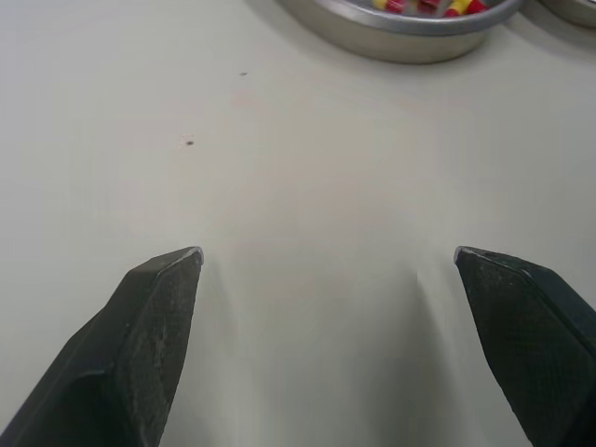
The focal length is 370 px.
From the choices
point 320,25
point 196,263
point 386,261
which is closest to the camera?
point 196,263

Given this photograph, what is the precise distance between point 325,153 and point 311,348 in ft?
0.233

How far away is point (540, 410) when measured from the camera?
66 mm

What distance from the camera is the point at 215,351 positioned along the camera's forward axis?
102 mm

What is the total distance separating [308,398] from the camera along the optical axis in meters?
0.098

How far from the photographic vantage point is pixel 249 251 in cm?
11.6

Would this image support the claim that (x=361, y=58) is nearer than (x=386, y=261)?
No

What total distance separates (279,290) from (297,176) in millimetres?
42

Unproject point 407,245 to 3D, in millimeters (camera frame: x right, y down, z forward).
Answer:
(35, 7, 120)

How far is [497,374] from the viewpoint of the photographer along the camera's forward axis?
8.0 centimetres

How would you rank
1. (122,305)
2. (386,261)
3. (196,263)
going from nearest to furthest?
(122,305) < (196,263) < (386,261)

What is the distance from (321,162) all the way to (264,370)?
0.242 ft

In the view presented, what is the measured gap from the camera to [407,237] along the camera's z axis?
122 millimetres

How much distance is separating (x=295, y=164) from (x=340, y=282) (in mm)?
47

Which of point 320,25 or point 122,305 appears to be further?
point 320,25

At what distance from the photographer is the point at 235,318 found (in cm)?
10.6

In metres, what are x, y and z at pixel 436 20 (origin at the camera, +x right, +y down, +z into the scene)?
(0.054, -0.079, 0.142)

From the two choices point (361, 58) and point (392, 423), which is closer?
point (392, 423)

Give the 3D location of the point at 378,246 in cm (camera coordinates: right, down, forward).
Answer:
(2.6, 0.8, 12.0)

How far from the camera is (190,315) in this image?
0.088 m

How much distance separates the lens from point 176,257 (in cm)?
8.7

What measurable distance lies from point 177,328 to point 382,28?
131mm

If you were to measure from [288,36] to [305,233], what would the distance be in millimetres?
101
